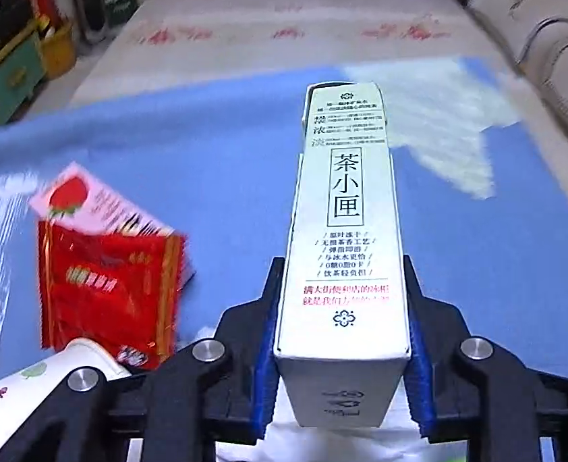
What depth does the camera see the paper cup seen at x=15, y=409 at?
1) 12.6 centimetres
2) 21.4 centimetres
1
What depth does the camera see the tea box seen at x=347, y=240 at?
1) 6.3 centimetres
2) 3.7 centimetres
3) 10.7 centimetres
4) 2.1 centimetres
3
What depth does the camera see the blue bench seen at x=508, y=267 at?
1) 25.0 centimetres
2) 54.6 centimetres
1
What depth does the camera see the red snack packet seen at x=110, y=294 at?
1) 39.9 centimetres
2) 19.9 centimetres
2
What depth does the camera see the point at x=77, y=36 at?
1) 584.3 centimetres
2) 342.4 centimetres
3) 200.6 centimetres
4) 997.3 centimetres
3
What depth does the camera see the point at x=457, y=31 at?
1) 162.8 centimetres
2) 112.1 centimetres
1
